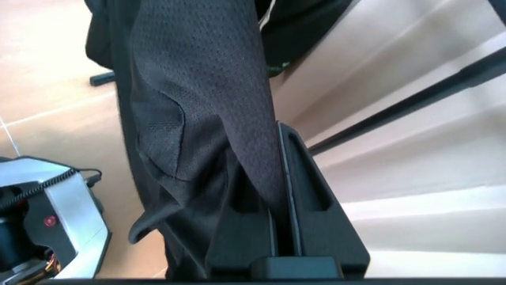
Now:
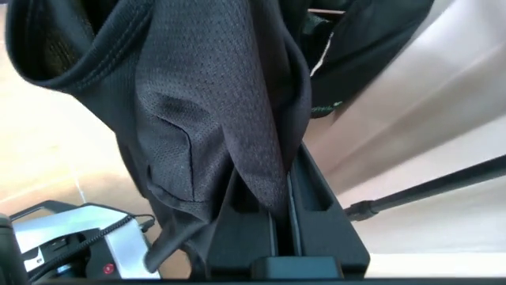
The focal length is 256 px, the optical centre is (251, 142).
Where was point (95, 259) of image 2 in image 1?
[33, 212]
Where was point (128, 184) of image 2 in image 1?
[73, 140]
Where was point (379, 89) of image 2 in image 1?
[323, 53]
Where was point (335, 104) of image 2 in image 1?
[283, 64]
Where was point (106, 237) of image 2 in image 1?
[46, 190]
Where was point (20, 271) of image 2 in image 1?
out of view
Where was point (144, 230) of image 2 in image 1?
[90, 185]
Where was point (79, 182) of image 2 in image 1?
[11, 133]
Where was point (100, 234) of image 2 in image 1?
[39, 187]
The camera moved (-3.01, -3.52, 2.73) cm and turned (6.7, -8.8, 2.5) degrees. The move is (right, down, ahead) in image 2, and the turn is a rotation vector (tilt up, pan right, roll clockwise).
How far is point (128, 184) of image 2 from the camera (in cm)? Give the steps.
Same point in image 1: (73, 140)
Lens distortion: small
With the camera's turn undone = (73, 140) rotated by (-6.7, 8.8, -2.5) degrees = (126, 175)
Disparity in y = 175 − 184 = -9 px, too small to triangulate
Depth ≈ 108.1 cm
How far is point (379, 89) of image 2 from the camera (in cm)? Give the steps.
Same point in image 1: (323, 53)
Lens distortion: small
With the camera's turn undone = (323, 53) rotated by (-6.7, 8.8, -2.5) degrees = (361, 78)
Disparity in x = 361 − 379 = -18 px
Pixels from centre = 361 − 251 = 110 px
Depth = (focal length × move right − pixels from centre × move ahead) / disparity = (256 × (-3.01) − 110 × 2.73) / (-18) = (-770.56 − 300.3) / (-18) = -1070.86 / (-18) = 59.5 cm
